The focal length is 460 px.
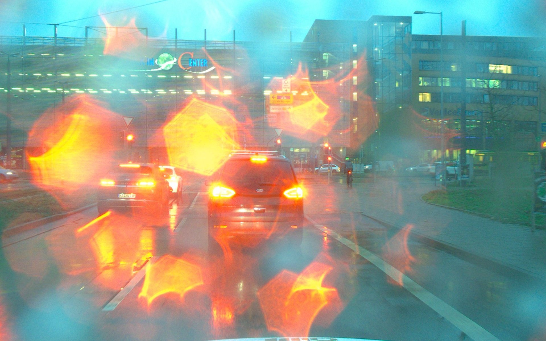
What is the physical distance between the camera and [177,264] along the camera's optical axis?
7571 mm

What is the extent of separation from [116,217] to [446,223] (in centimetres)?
932

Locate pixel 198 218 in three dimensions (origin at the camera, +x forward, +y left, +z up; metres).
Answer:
(7.88, 1.36, -0.82)

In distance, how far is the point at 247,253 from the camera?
8030 mm

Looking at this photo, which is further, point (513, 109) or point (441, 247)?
point (441, 247)

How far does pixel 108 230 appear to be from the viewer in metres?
13.7

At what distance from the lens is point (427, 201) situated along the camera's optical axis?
16586 mm

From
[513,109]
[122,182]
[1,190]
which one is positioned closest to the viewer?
[513,109]

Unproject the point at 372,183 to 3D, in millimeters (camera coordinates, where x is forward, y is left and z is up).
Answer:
(31310, -6466, -1036)

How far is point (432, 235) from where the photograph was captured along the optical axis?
10065 millimetres

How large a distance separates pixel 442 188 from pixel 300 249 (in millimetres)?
16933

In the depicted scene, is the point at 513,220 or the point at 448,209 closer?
the point at 513,220

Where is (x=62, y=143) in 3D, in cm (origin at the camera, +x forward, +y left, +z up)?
(6646, 3111, 341)

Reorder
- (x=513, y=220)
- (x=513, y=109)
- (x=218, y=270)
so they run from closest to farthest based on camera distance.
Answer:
(x=218, y=270)
(x=513, y=109)
(x=513, y=220)

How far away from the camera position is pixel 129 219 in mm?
13787

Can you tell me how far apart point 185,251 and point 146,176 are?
672 centimetres

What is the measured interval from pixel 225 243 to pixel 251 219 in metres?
0.60

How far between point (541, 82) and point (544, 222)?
162 inches

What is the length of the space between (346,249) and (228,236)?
2239mm

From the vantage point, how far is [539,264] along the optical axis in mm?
6794

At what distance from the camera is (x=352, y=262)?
303 inches

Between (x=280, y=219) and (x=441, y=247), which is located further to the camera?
(x=441, y=247)

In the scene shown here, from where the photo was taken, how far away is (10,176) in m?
36.2
